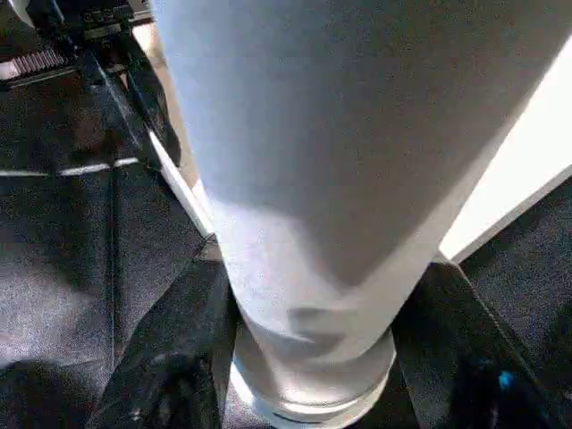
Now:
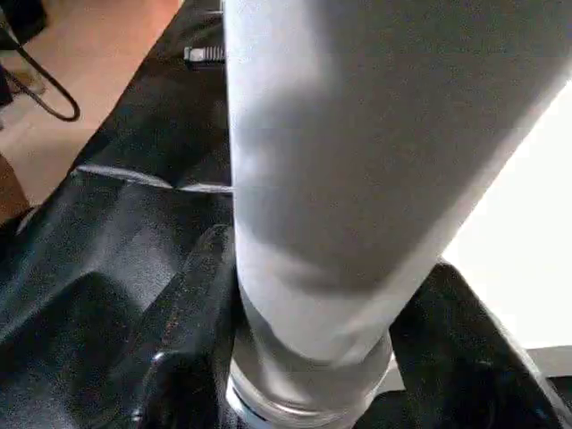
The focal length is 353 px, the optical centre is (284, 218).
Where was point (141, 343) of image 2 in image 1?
on the gripper
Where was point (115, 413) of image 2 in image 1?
on the gripper
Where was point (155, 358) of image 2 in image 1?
on the gripper
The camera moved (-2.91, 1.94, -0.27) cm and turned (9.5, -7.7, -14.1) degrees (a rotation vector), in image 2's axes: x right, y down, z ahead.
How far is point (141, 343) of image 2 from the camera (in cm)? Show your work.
Match in image 1: it moves with the camera, so can't triangulate
Depth ≈ 6.2 cm
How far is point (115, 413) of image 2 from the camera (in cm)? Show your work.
Match in image 1: it moves with the camera, so can't triangulate
Depth ≈ 5.3 cm
